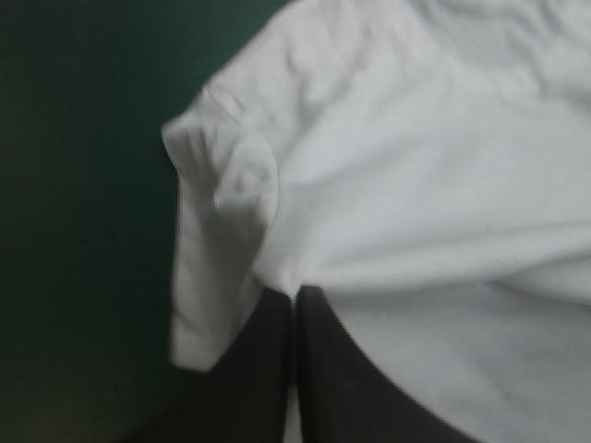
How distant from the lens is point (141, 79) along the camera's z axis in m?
0.34

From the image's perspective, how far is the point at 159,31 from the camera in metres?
0.35

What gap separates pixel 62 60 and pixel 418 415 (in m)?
0.36

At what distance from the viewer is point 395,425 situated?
0.204 ft

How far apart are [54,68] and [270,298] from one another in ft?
1.02

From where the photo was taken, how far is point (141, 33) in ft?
1.15

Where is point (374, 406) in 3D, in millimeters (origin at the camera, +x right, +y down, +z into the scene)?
(12, 30, 67)

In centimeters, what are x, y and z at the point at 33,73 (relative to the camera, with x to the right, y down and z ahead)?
(-18.8, -9.2, 33.6)

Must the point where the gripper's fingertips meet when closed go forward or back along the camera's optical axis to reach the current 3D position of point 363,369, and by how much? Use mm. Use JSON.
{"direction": "back", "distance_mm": 41}

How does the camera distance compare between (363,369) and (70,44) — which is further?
(70,44)

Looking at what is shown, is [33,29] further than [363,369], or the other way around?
[33,29]

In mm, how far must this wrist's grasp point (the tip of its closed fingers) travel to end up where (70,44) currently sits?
315

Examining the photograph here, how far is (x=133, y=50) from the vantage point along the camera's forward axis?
0.34 m

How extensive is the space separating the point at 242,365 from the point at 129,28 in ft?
1.10

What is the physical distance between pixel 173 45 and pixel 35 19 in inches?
4.13

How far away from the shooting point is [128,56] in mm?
343

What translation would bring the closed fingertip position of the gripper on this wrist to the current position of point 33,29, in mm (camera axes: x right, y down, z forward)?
(-195, -159, 226)

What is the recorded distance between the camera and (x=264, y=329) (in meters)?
0.09

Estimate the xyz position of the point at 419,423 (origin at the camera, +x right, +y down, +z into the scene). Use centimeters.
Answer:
(1.7, 3.0, 6.2)

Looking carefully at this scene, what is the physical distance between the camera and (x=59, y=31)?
1.136 ft

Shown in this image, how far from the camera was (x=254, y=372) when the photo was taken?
0.254ft
